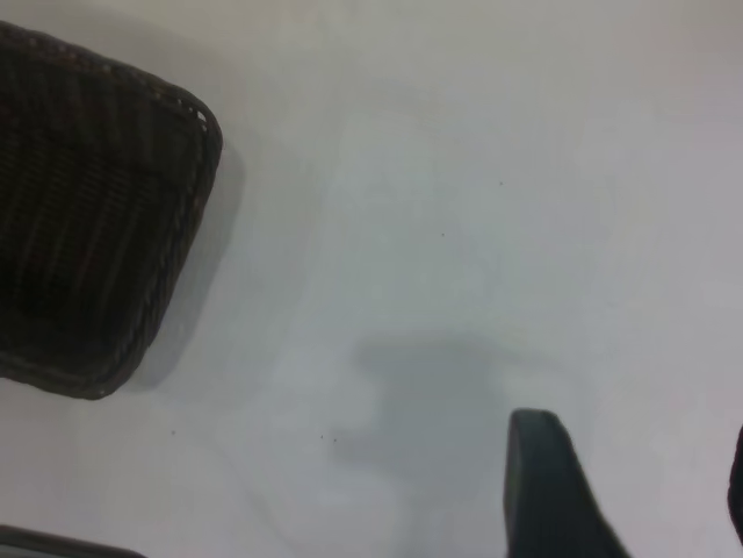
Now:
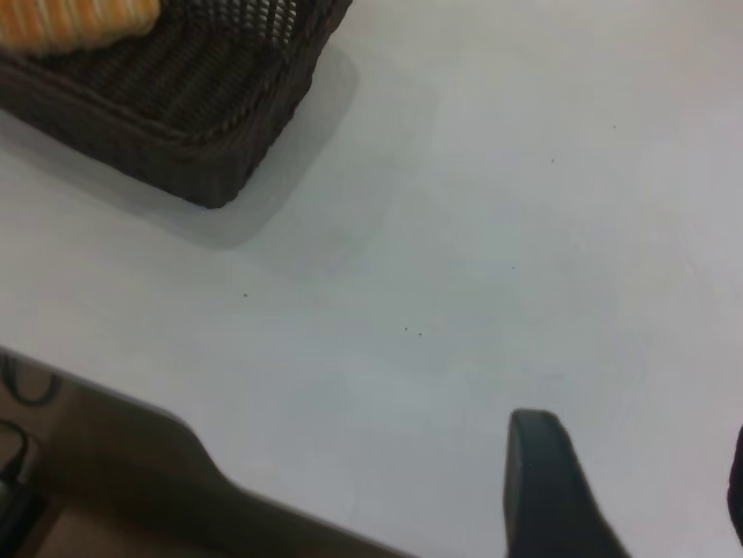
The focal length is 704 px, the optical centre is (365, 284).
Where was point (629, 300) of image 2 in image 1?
[516, 373]
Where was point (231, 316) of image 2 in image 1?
[167, 455]
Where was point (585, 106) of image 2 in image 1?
[472, 164]
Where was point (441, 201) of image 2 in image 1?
[341, 300]
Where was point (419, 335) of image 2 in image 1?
[335, 441]
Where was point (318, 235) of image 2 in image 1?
[231, 358]
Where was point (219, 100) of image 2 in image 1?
[108, 233]
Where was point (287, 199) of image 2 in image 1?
[196, 324]
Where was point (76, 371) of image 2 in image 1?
[45, 530]
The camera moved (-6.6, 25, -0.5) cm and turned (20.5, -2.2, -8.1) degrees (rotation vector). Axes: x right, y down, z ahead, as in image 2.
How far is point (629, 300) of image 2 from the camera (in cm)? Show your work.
In image 1: (516, 373)
Lens distortion: small
Corrected for the turn = (516, 373) rotated by (-20.5, 2.2, 8.1) degrees = (530, 682)
Parallax in y = 682 − 300 = 382 px
Pixels from centre = 682 − 284 = 398 px
Depth = (focal length × move down − pixels from centre × move ahead) ÷ parallax = (704 × 25 − 398 × (-0.5)) ÷ 382 = (17600 − (-199)) ÷ 382 = 17799 ÷ 382 = 46.6 cm
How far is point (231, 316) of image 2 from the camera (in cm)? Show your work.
In image 1: (167, 455)
Lens distortion: small
Corrected for the turn = (167, 455) rotated by (-20.5, 2.2, 8.1) degrees = (121, 721)
Parallax in y = 721 − 316 = 405 px
Pixels from centre = 721 − 284 = 437 px
Depth = (focal length × move down − pixels from centre × move ahead) ÷ parallax = (704 × 25 − 437 × (-0.5)) ÷ 405 = (17600 − (-218.5)) ÷ 405 = 17818.5 ÷ 405 = 44.0 cm
